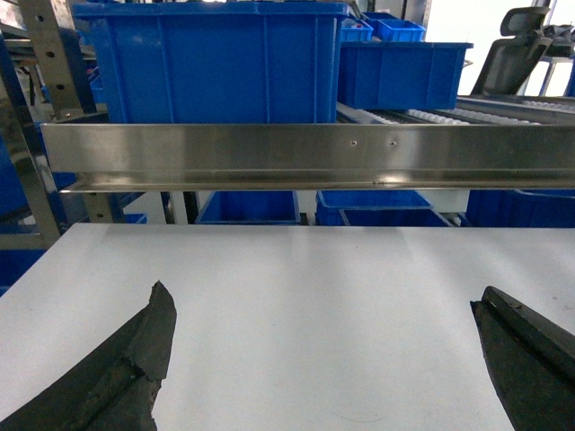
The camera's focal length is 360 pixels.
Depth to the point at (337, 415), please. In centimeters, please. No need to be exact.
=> about 33 cm
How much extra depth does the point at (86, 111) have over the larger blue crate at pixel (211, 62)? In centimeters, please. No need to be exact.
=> about 14 cm
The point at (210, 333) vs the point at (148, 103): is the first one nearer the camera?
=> yes
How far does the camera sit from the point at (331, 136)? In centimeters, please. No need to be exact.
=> about 51 cm
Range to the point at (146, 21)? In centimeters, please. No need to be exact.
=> about 46 cm
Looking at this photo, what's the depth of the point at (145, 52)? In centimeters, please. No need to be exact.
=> about 48 cm
